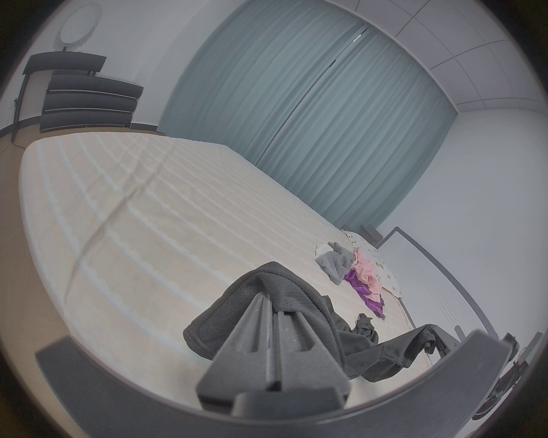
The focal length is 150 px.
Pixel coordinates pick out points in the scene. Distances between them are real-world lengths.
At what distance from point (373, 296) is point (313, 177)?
1334mm

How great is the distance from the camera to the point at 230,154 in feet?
3.790

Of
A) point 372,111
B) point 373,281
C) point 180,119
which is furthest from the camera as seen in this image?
point 180,119

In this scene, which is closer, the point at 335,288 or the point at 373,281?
the point at 335,288

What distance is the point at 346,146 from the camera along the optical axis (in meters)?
1.419

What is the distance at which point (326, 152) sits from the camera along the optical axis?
1.480 metres

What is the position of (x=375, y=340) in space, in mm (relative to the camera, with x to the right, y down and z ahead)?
(317, 380, 319)

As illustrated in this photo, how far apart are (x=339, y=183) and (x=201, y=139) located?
1.765m

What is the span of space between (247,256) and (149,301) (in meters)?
0.244

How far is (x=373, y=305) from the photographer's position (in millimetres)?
530

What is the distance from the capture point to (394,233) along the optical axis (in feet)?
4.412

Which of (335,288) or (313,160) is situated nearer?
(335,288)

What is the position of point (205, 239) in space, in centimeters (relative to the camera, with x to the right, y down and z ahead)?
(-16.0, 4.7, 33.0)

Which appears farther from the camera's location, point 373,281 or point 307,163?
point 307,163

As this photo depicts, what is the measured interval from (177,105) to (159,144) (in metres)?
1.700

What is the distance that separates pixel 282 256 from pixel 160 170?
0.495 metres

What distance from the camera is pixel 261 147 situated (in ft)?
5.109

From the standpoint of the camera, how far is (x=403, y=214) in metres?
1.387

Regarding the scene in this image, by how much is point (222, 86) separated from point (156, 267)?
6.666 feet

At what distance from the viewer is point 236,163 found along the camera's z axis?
1.009 meters

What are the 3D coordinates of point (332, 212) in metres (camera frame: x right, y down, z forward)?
(0.720, -0.079, 1.723)

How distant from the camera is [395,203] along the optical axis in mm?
1552

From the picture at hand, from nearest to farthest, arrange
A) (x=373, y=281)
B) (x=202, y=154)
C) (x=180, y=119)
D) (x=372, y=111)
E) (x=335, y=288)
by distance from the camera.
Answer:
(x=335, y=288)
(x=373, y=281)
(x=202, y=154)
(x=372, y=111)
(x=180, y=119)
